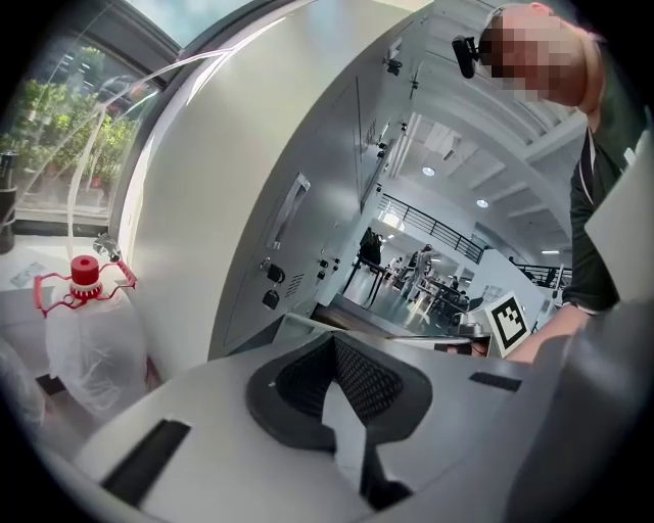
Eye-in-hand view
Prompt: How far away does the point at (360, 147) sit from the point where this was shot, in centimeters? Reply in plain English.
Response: From where the picture was taken, the point at (360, 147) is about 31.6 centimetres away.

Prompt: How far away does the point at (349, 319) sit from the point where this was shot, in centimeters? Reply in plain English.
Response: The range from the camera to the point at (349, 319) is 128.3 centimetres.

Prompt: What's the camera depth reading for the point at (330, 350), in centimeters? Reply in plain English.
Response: The distance between the lens and the point at (330, 350) is 9.5 centimetres.

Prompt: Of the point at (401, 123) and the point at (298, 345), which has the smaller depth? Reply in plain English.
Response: Of the point at (401, 123) and the point at (298, 345), the lower depth value goes to the point at (298, 345).

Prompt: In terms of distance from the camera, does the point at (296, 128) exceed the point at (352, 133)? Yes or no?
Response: no

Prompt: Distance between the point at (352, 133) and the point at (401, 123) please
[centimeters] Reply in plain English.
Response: The point at (401, 123) lies at a distance from the point at (352, 133) of about 70.5 centimetres.

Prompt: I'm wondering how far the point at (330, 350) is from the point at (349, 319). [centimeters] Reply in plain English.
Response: The point at (349, 319) and the point at (330, 350) sit about 129.3 centimetres from each other.

